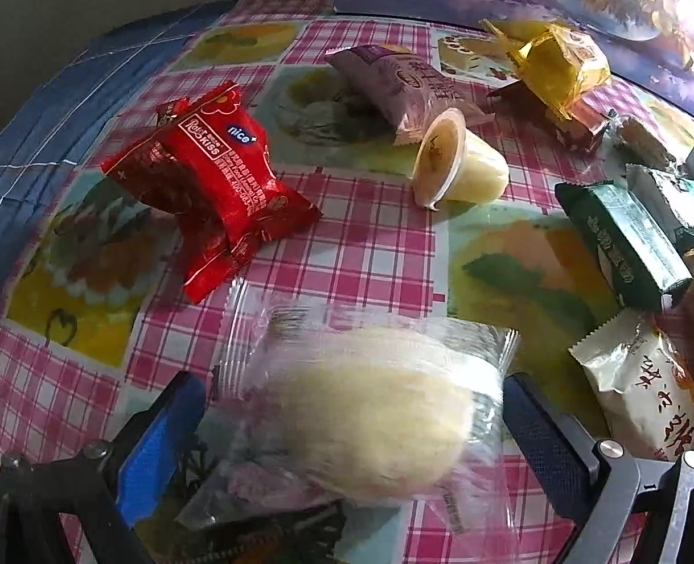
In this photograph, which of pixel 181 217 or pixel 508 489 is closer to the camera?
pixel 508 489

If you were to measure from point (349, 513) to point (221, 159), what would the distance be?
13.9cm

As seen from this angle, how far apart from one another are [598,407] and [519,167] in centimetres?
14.0

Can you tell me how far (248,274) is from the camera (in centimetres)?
15.0

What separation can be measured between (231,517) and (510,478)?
0.102m

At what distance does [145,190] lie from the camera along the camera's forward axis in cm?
13.0

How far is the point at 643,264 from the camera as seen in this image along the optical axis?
0.116 m

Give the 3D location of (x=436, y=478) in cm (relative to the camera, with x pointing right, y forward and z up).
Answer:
(2.3, 7.8, -5.0)

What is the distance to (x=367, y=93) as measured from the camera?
0.188 meters

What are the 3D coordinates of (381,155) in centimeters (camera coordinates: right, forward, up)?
(1.9, 18.5, 7.0)

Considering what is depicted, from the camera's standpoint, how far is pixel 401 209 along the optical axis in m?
0.166

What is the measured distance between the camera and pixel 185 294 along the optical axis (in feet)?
0.477

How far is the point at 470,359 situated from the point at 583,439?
0.041 meters

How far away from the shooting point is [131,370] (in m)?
0.128

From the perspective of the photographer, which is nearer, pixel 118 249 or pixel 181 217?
pixel 181 217

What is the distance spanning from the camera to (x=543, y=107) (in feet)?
0.616

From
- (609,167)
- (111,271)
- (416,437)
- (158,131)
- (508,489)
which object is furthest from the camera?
(609,167)
